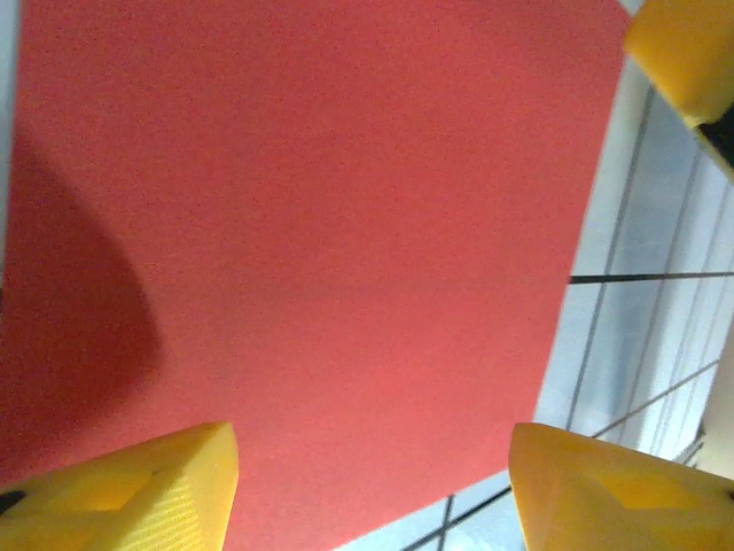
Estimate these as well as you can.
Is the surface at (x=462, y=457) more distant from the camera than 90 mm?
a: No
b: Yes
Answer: b
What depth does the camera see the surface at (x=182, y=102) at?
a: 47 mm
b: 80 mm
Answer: b
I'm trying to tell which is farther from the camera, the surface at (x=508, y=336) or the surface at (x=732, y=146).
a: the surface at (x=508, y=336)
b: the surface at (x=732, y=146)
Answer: a
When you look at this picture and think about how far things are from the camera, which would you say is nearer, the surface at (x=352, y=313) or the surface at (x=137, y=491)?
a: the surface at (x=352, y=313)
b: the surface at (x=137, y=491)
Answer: b
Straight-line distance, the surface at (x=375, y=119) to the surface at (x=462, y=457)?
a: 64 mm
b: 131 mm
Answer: b
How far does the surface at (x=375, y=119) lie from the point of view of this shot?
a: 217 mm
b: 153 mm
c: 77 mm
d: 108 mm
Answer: d
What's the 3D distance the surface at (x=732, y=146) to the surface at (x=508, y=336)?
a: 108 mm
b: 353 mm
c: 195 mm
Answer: a
